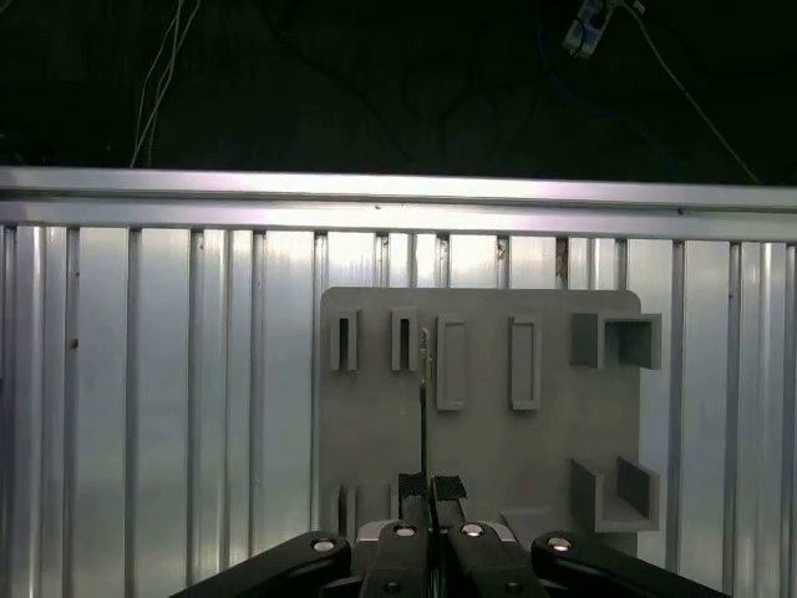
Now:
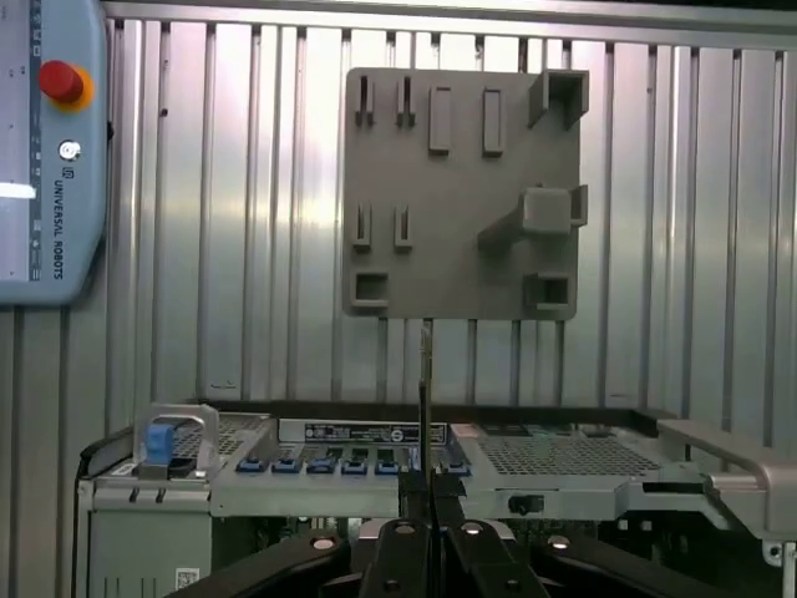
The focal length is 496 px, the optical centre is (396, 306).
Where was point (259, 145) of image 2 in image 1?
[204, 384]
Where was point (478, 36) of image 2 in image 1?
[501, 235]
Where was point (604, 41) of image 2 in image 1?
[671, 239]
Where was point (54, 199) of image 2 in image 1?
out of view
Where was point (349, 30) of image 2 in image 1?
[324, 231]
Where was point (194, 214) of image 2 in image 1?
[117, 484]
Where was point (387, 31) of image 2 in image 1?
[377, 232]
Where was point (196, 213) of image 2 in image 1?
[119, 483]
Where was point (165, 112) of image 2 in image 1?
[75, 344]
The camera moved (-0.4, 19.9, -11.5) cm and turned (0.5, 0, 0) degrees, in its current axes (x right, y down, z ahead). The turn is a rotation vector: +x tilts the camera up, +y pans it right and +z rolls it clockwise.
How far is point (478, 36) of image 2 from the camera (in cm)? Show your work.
Same point in image 1: (501, 235)
Lens distortion: small
Corrected for the turn = (501, 235) rotated by (-0.5, 0, 0) degrees = (501, 239)
Parallax in y = 239 − 36 = 203 px
Pixels from centre = 239 − 306 = -67 px
Depth = (focal length × move down − pixels from centre × move ahead) / parallax = (496 × 19.9 − (-67) × (-11.5)) / 203 = (9870.4 − 770.5) / 203 = 9099.9 / 203 = 44.8 cm
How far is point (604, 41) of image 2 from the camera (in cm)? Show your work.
Same point in image 1: (671, 239)
Lens distortion: small
Corrected for the turn = (671, 239) rotated by (-0.5, 0, 0) degrees = (671, 243)
Parallax in y = 243 − 41 = 202 px
Pixels from centre = 243 − 306 = -63 px
Depth = (focal length × move down − pixels from centre × move ahead) / parallax = (496 × 19.9 − (-63) × (-11.5)) / 202 = (9870.4 − 724.5) / 202 = 9145.9 / 202 = 45.3 cm
